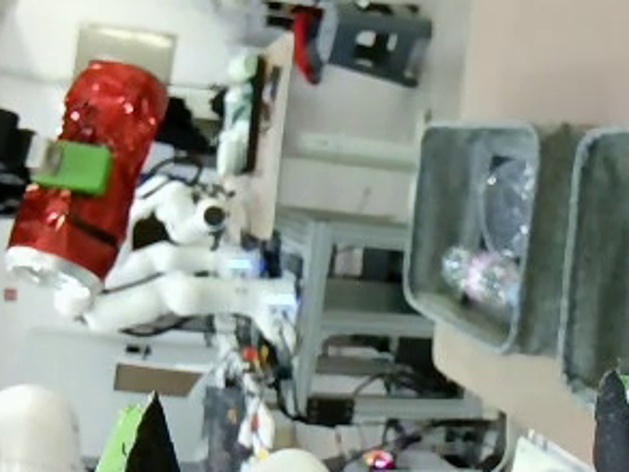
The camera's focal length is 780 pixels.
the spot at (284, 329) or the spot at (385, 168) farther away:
the spot at (385, 168)
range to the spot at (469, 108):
3 ft
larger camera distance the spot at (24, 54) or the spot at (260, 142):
the spot at (24, 54)
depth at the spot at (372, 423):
8 ft
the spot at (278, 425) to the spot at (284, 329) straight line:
1 ft
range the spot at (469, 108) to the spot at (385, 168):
7 ft
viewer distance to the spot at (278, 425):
7 ft
